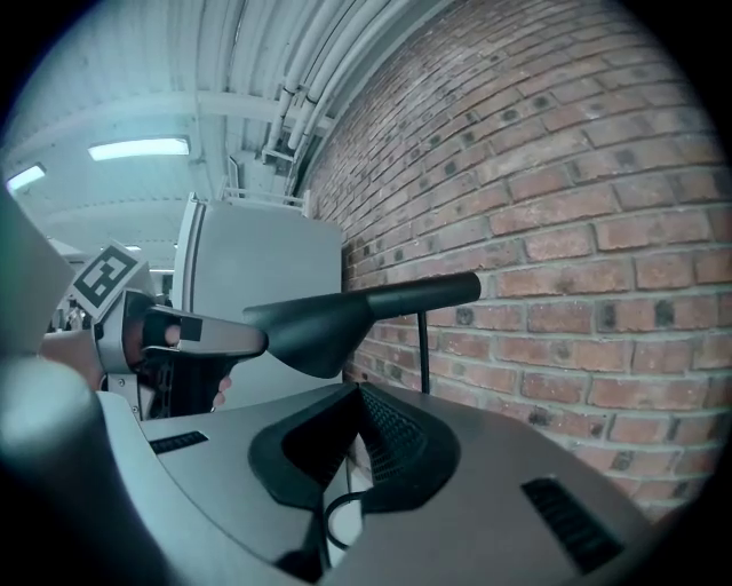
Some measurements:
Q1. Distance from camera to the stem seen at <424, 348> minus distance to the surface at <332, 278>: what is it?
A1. -15.4 in.

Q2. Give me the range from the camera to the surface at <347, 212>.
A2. 29.7 in.

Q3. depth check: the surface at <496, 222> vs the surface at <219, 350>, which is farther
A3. The surface at <496, 222>.

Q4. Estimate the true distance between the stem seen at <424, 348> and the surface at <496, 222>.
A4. 10.7 in.

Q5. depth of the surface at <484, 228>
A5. 11.2 in.

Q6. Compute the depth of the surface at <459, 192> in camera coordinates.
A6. 12.7 in.

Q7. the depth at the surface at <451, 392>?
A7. 13.1 in.

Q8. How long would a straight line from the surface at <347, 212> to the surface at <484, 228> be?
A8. 24.4 in.

